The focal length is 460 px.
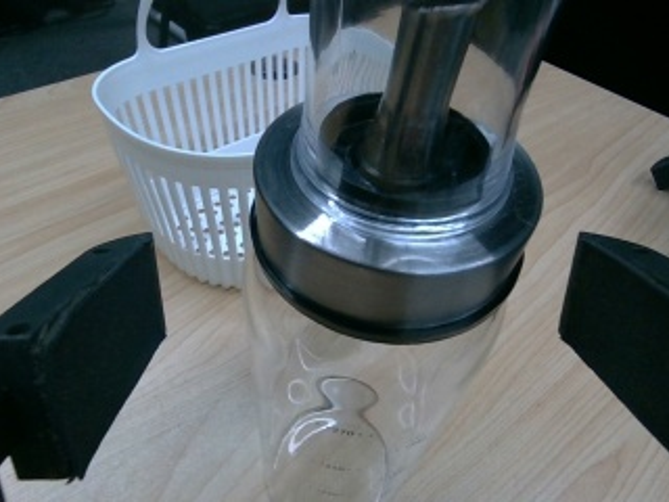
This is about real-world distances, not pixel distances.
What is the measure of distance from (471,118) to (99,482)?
209 mm

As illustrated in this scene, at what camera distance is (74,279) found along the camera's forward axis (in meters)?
0.08

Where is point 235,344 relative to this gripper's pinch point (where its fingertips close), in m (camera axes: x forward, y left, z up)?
(0.126, 0.060, -0.047)

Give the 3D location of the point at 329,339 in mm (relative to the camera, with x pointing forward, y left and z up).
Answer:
(79, 1, -15)

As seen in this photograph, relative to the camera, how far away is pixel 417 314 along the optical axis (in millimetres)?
73

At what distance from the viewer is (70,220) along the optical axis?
0.29 metres

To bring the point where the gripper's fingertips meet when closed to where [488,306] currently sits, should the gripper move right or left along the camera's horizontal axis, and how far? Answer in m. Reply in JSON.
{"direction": "right", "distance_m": 0.019}

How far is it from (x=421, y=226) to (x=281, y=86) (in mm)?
246

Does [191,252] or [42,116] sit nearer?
[191,252]

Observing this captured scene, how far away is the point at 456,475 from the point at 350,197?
178 millimetres

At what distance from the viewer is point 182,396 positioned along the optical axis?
21.7 centimetres

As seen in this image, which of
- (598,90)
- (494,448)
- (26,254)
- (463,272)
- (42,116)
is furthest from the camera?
(598,90)

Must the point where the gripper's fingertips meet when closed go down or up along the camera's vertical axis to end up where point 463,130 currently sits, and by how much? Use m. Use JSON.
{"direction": "up", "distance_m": 0.019}

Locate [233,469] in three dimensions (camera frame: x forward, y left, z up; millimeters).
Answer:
(198, 45, -96)

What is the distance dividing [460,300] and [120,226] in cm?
26.8

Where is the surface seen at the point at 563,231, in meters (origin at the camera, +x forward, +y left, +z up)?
(0.314, -0.157, 0.014)

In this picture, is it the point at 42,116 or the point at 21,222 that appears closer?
the point at 21,222

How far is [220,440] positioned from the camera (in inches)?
8.07

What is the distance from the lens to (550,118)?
412 mm

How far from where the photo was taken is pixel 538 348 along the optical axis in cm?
25.0

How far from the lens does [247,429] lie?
209 mm

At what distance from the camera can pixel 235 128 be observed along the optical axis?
0.29 m

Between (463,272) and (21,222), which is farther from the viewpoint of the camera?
(21,222)

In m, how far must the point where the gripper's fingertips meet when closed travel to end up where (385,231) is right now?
0.04

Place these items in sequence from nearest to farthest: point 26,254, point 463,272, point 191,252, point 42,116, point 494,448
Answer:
1. point 463,272
2. point 494,448
3. point 191,252
4. point 26,254
5. point 42,116

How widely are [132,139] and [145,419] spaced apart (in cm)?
12.7

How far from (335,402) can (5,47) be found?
6.955 feet
